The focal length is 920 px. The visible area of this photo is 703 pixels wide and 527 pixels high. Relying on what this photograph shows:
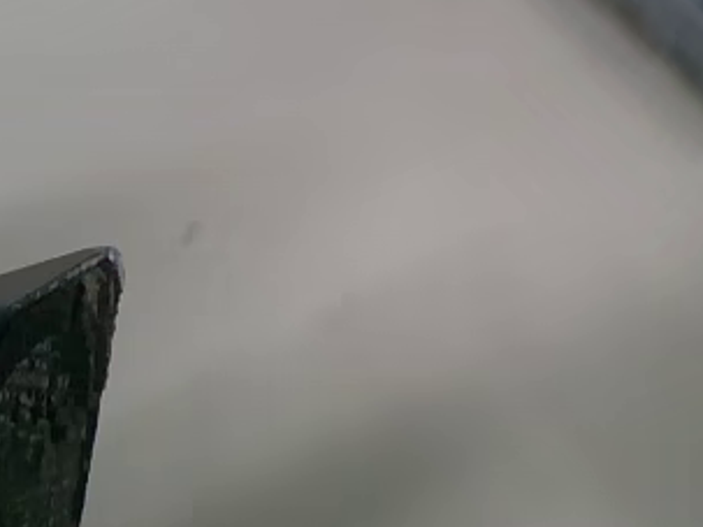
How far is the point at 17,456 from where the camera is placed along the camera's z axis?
0.072m

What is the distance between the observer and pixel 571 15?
0.837 ft

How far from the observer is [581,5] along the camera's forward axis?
258mm

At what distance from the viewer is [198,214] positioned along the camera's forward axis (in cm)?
19.6

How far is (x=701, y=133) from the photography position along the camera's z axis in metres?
0.232

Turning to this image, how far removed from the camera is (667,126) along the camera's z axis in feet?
0.760

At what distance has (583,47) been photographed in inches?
9.72

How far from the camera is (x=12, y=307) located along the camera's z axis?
0.073 meters

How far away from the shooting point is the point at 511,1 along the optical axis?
0.840 ft
